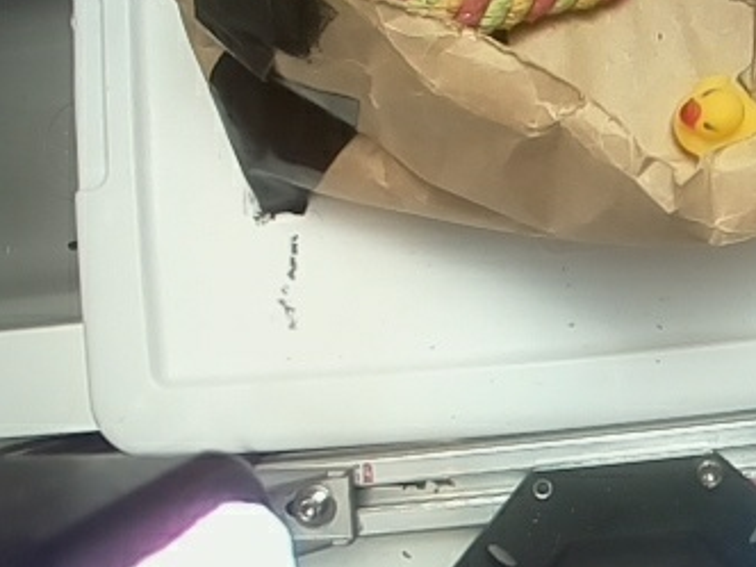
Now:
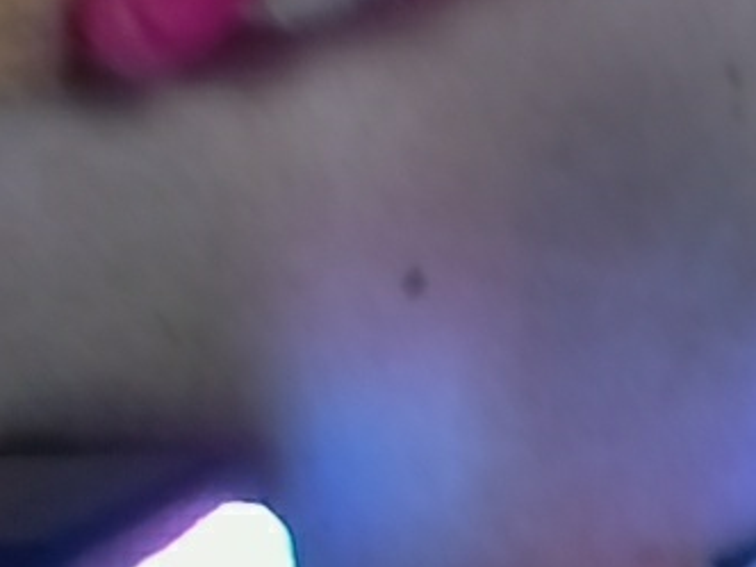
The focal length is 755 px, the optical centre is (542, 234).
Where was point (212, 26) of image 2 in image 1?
out of view
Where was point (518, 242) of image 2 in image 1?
[679, 19]
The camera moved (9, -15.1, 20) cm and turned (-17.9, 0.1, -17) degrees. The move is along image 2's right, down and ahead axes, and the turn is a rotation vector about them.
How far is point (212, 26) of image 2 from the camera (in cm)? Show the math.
Match in image 1: out of view, so can't triangulate
Estimated depth ≈ 4.5 cm
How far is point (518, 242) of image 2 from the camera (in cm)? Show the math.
Match in image 1: (679, 19)
Lens distortion: small
Without the rotation = (679, 19) rotated by (17.9, -0.1, 17) degrees = (801, -206)
Disparity in y = -206 − 242 = -448 px
Pixels from centre = -206 − 234 = -440 px
Depth = (focal length × move down − pixels from centre × move ahead) ÷ disparity = (755 × (-15.1) − (-440) × 20) ÷ (-448) = (-11400.5 − (-8800)) ÷ (-448) = -2600.5 ÷ (-448) = 5.8 cm
